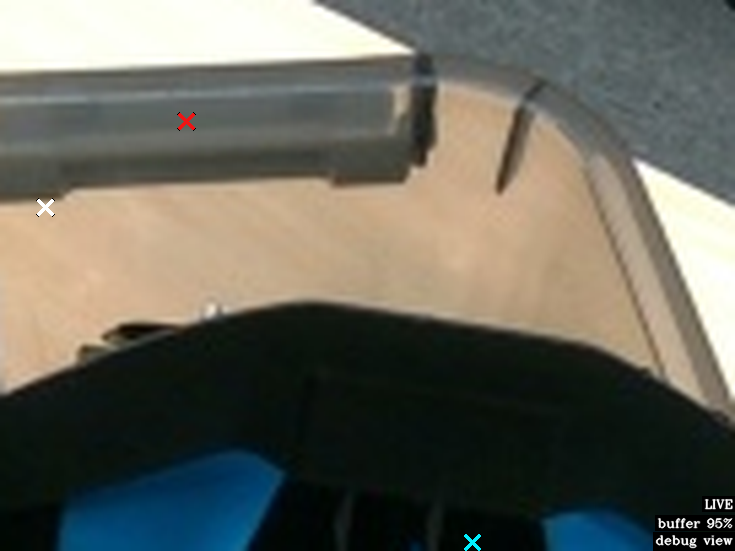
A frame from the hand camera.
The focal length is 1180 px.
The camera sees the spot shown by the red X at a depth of 24 cm.
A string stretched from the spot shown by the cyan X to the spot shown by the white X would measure 19 cm.
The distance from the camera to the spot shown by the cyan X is 8 cm.
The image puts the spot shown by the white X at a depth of 25 cm.
